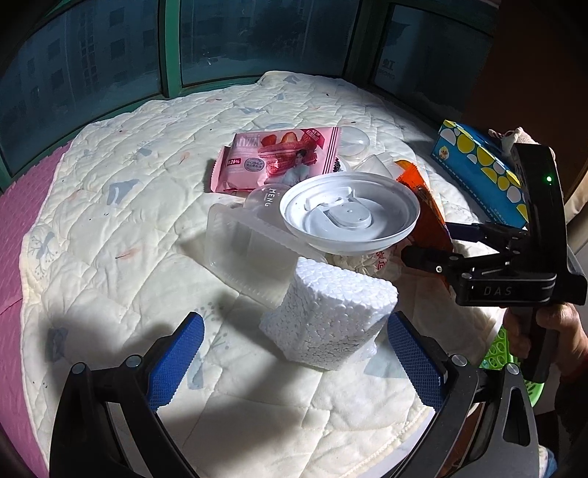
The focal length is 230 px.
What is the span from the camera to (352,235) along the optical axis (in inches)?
5.39

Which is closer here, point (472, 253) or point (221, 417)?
point (221, 417)

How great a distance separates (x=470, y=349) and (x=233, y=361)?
0.205m

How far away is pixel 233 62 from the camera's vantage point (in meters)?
0.448

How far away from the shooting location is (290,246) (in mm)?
133

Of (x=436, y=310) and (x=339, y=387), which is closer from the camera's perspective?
(x=339, y=387)

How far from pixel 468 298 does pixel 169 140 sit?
15.74 inches

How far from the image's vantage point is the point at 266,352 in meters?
0.142

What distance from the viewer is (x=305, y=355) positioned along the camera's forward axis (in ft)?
0.420

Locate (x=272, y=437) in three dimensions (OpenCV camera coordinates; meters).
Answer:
(-0.013, 0.119, 0.108)

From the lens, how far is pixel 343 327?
106mm

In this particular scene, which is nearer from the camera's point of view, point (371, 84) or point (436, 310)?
point (436, 310)

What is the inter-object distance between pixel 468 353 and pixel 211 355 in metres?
0.216

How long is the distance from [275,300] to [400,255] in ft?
0.359

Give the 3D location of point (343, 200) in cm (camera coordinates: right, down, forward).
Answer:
(4.0, -3.9, 17.4)

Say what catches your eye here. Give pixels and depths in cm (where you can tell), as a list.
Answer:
- clear tray (250, 250)
- pink wrapper (279, 158): 21.4 cm
- green basket (511, 353)
- white foam block (331, 313): 10.4 cm
- quilted mat (129, 228): 18.4 cm
- white plastic lid (349, 217): 14.7 cm

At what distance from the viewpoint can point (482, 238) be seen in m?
0.169

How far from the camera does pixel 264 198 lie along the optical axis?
0.173 meters
